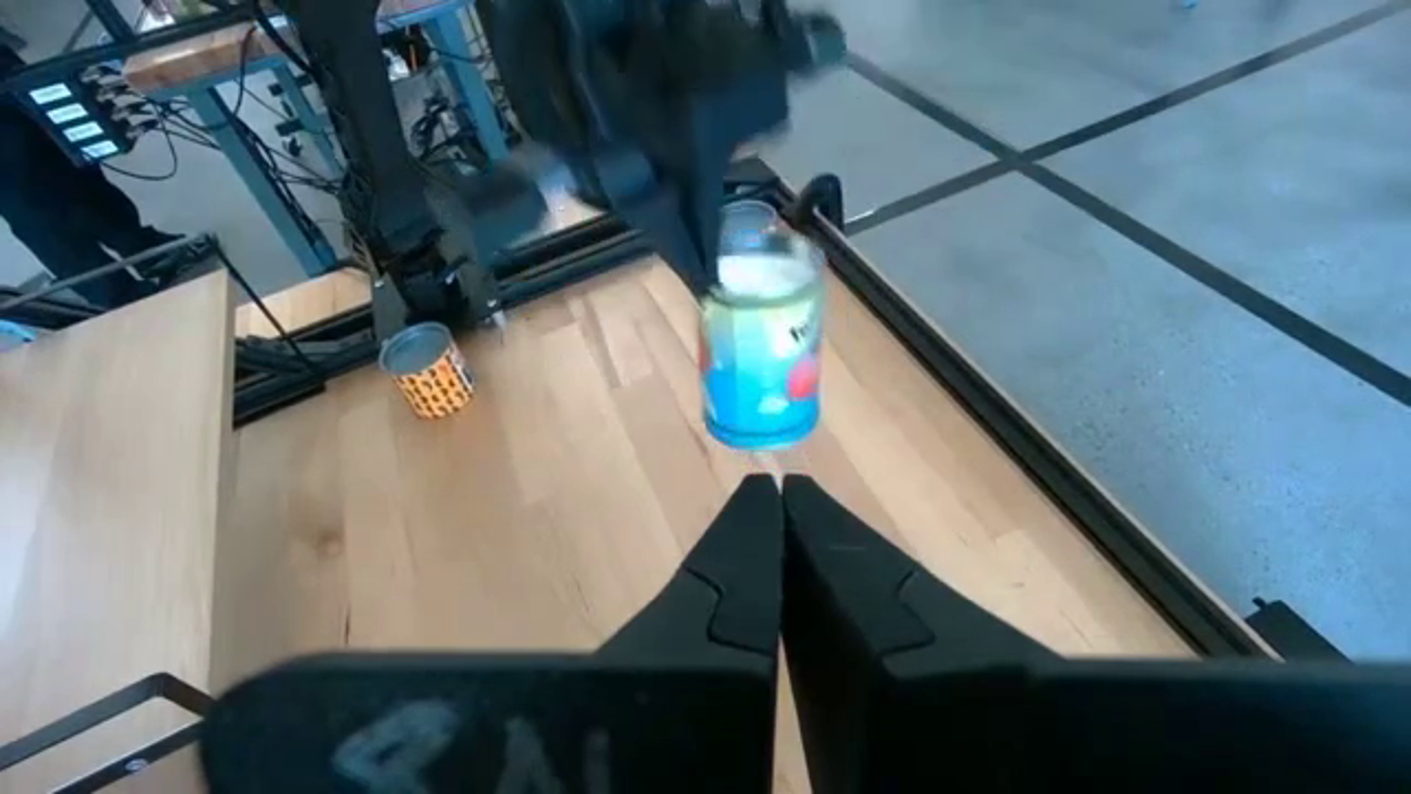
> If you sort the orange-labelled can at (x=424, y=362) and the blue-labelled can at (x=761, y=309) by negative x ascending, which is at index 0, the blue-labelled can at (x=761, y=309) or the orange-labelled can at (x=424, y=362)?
the blue-labelled can
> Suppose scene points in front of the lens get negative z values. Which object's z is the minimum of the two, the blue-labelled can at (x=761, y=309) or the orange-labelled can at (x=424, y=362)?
the orange-labelled can
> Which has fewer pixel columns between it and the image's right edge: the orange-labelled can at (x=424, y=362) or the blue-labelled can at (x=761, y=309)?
the blue-labelled can
